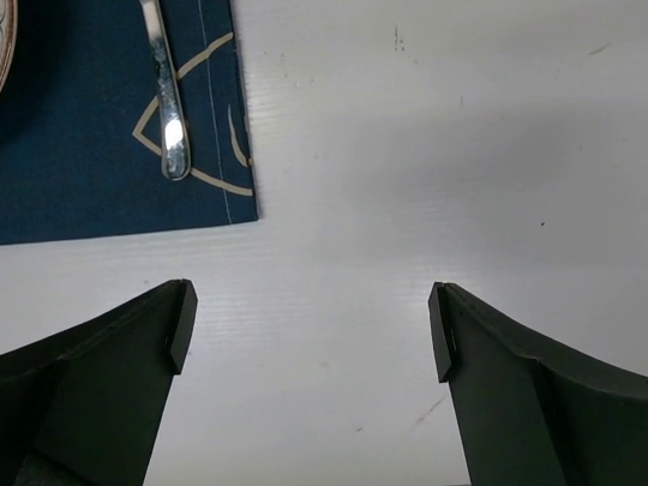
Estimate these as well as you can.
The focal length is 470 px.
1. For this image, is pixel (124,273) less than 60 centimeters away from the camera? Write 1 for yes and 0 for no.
1
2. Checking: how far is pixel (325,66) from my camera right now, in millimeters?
287 millimeters
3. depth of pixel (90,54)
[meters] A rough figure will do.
0.29 meters
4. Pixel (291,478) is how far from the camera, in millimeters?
382 millimeters
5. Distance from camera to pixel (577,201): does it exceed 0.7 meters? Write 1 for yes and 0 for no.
0
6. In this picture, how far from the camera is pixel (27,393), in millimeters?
74 millimeters
